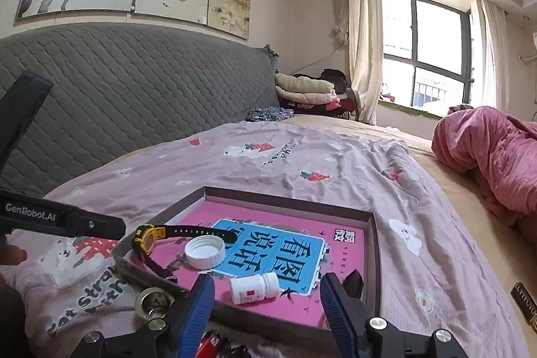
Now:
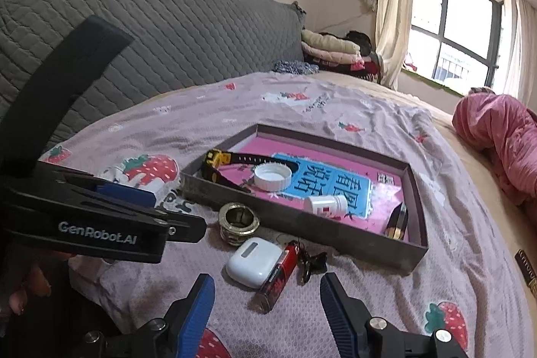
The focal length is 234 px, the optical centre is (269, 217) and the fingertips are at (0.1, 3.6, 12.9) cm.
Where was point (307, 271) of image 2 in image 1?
out of view
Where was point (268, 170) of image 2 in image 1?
[203, 244]
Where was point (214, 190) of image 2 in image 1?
[139, 272]
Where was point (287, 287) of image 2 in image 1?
out of view
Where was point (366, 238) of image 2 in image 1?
[294, 329]
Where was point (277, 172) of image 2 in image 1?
[213, 245]
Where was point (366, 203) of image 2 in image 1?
[312, 274]
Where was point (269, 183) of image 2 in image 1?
[199, 261]
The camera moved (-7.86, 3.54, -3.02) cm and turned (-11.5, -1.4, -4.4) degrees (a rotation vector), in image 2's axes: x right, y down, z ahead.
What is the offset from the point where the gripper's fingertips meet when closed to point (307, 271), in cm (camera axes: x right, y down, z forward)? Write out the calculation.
Same point in image 1: out of view, so can't triangulate
Depth by eye ≈ 21.8 cm
Right of the camera ≈ 3.7 cm
Down from the camera ≈ 5.2 cm
From the fingertips = (right, down, depth) - fingertips = (3.7, 5.2, 21.8) - (0.1, 3.6, 12.9) = (3.6, 1.6, 8.9) cm
Between the fingers? no
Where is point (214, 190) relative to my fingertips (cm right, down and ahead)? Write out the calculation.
Same point in image 1: (139, 272)
Lens distortion: too large to triangulate
Depth by eye ≈ 26.5 cm
Right of the camera ≈ -6.3 cm
Down from the camera ≈ -3.2 cm
From the fingertips = (right, down, depth) - fingertips = (-6.3, -3.2, 26.5) - (0.1, 3.6, 12.9) = (-6.4, -6.8, 13.6) cm
Between the fingers? no
